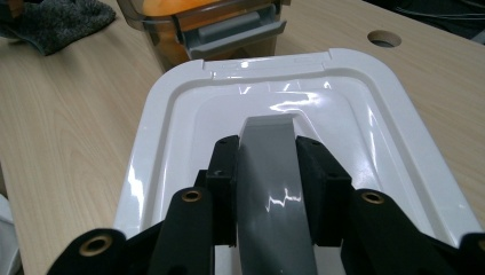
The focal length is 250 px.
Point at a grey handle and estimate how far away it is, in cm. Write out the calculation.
Position in the image: (221, 37)
Endpoints: (186, 47), (276, 19)
Size in pixels = √((276 − 186)² + (47 − 19)²) = 94 px
Physical size ≈ 8.7 cm
Distance = focal length × physical size / size in pixels = 250 × 8.7 / 94 = 23.1 cm
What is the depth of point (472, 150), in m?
0.255
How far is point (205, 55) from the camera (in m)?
0.206
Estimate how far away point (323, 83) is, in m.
0.172
